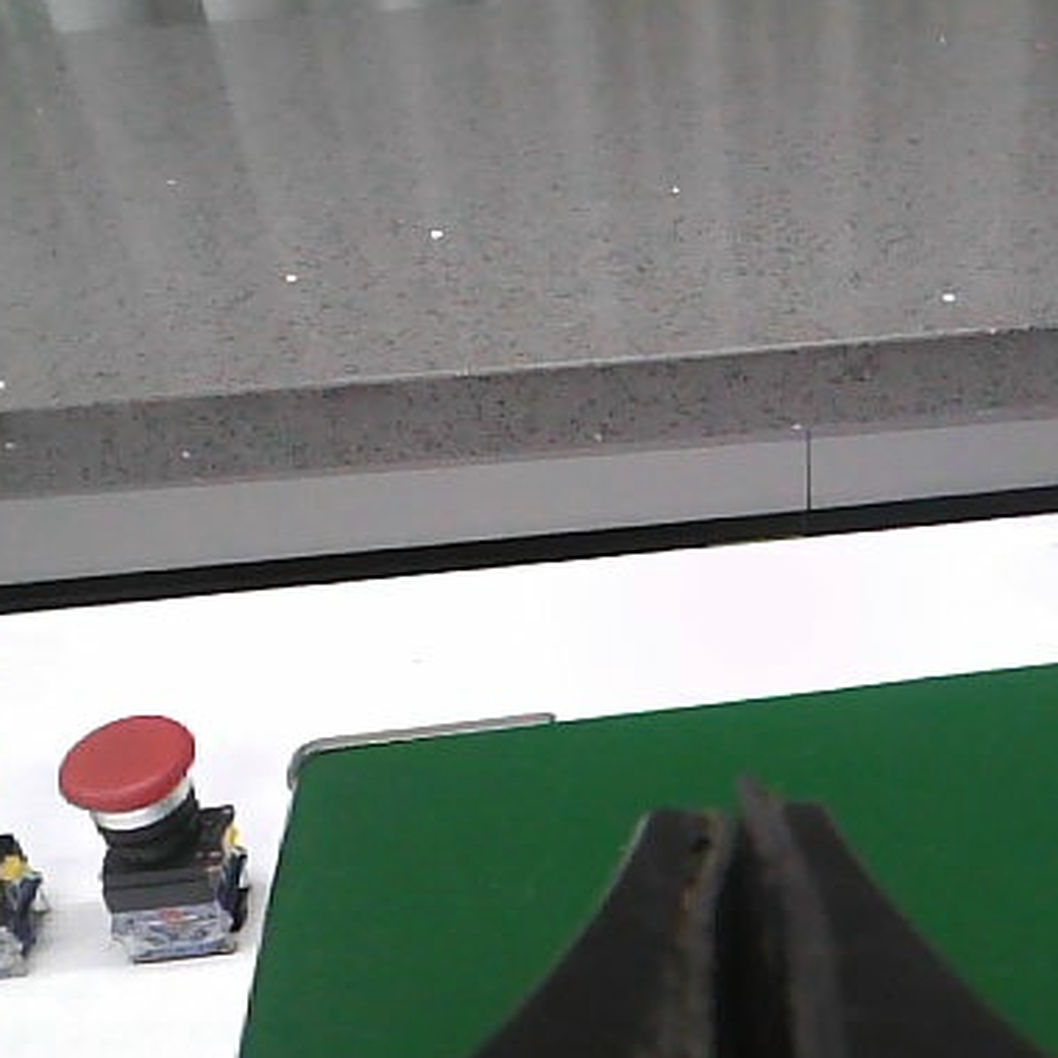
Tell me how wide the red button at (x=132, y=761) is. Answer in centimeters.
About 4 cm.
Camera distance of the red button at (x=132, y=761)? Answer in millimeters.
About 405 mm.
